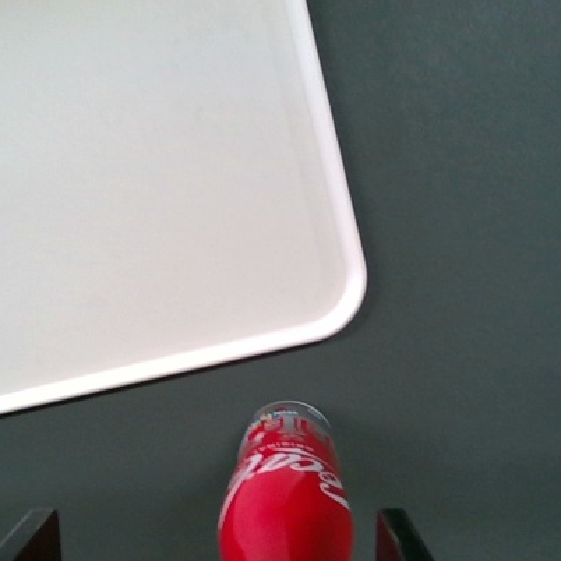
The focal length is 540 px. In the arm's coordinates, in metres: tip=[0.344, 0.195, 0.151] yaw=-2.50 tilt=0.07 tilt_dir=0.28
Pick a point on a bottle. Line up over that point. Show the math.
Bottle: at (285, 522)
Spot straight below the gripper: (250, 397)
Error right in the picture ~ 0.020 m
Error up in the picture ~ -0.010 m
Picture right, in the arm's axes = (cos(yaw), sin(yaw)) = (cos(-2.50), sin(-2.50)) = (-0.801, -0.598)
Picture up, in the arm's axes = (-sin(yaw), cos(yaw)) = (0.598, -0.801)
Move = error right * picture right + error up * picture up = 0.020 * (-0.801, -0.598) + (-0.010) * (0.598, -0.801) = (-0.022, -0.004) m
Goal = tip + move = (0.344, 0.195) + (-0.022, -0.004) = (0.322, 0.191) m
Distance to move = sqrt((-0.022)**2 + (-0.004)**2) = 0.022 m
Lined up before the move (within 0.02 m)? 0.022 >= 0.02, so no
